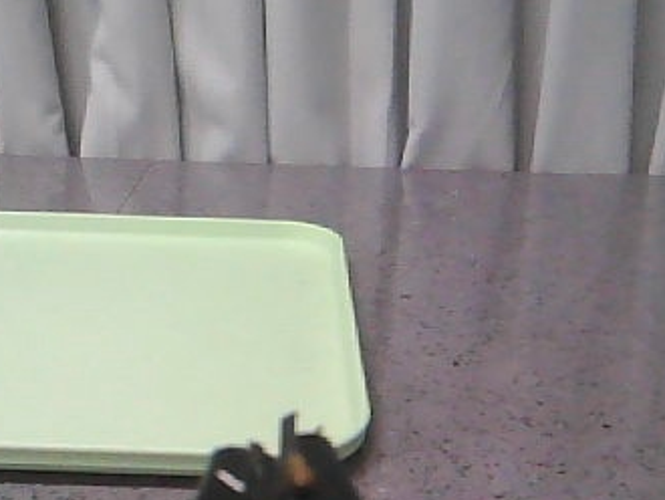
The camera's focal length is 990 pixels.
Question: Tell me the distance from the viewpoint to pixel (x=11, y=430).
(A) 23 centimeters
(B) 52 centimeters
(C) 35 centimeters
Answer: (C)

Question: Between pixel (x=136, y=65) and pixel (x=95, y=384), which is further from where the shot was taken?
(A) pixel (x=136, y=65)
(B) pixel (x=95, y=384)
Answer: (A)

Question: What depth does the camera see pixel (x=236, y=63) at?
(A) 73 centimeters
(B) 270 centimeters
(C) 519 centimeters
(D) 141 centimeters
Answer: (A)

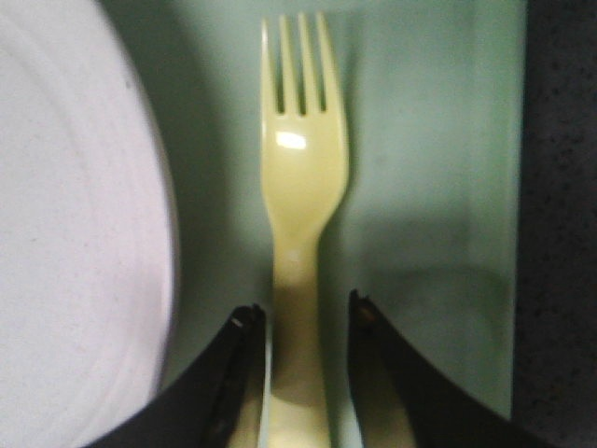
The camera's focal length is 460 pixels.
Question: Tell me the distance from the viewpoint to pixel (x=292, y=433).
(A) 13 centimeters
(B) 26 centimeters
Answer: (A)

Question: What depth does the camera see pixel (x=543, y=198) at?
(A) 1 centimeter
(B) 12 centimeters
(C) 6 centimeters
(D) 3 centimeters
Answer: (B)

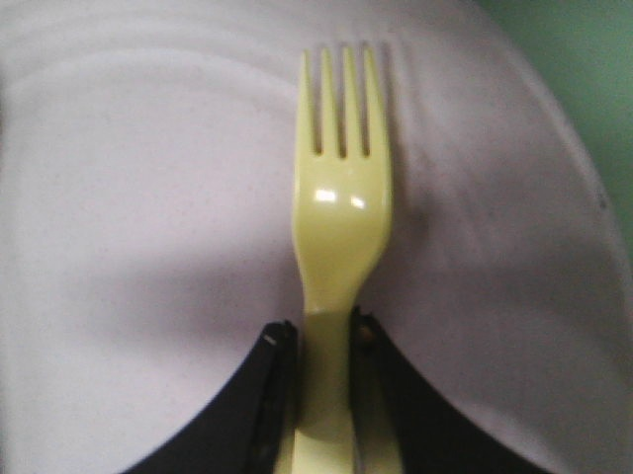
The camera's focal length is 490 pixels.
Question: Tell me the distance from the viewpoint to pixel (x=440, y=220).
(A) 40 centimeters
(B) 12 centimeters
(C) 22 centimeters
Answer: (B)

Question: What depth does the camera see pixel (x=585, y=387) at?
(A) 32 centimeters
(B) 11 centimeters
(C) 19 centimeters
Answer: (B)

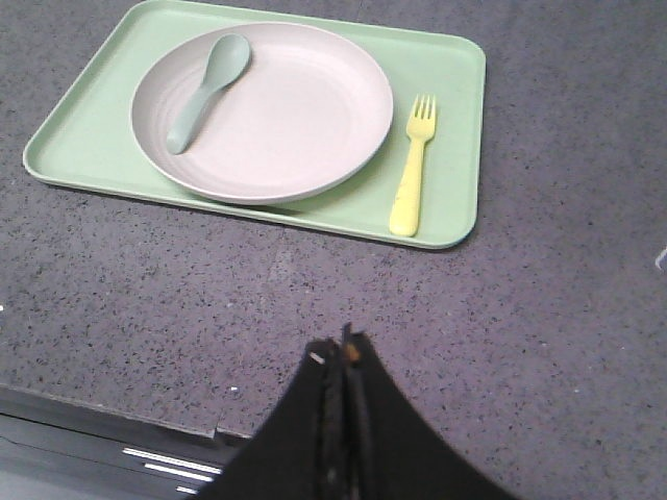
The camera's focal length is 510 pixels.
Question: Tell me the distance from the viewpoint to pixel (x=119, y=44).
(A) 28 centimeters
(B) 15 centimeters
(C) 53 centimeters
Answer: (C)

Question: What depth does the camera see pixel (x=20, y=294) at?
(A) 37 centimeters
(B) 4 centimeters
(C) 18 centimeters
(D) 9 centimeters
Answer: (A)

